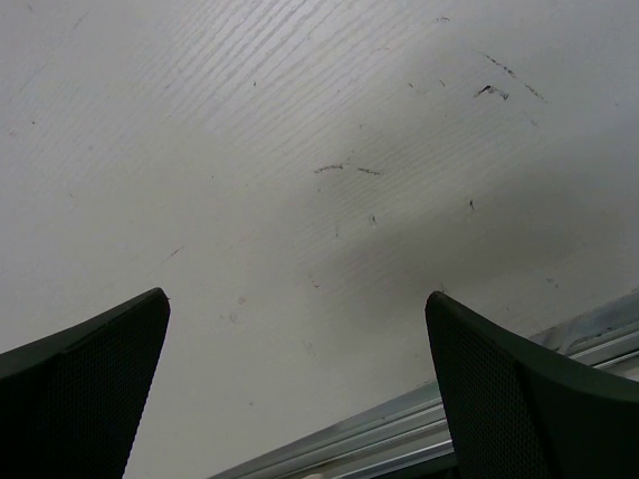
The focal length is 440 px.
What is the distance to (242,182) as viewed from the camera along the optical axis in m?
0.247

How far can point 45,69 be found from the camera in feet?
0.825

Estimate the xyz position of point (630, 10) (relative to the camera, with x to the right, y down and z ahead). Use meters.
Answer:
(0.130, -0.096, 0.185)

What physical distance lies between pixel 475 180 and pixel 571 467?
174mm

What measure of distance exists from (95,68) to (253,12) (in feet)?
0.323

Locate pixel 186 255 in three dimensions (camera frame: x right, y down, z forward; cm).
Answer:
(-8.3, 1.0, 27.0)

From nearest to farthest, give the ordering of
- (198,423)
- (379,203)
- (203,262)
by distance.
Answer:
1. (379,203)
2. (203,262)
3. (198,423)

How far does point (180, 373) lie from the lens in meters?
0.303

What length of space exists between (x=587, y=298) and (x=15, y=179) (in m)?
0.349

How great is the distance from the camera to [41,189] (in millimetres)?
278

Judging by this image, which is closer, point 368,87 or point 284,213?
point 368,87

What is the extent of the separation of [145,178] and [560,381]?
0.243 metres

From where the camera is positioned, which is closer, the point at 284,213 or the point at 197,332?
the point at 284,213

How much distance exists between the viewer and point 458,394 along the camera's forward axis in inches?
4.45

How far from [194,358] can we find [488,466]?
24.0cm

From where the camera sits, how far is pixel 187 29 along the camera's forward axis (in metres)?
0.227

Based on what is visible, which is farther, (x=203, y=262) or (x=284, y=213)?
(x=203, y=262)

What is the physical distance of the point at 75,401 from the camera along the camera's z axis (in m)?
0.095

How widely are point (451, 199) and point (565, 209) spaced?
5.4 centimetres

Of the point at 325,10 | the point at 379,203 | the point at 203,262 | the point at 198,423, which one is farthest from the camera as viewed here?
the point at 198,423

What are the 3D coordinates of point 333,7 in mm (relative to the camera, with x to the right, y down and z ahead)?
(7, -110, 209)

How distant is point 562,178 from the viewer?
0.692 feet

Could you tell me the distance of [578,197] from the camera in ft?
0.696
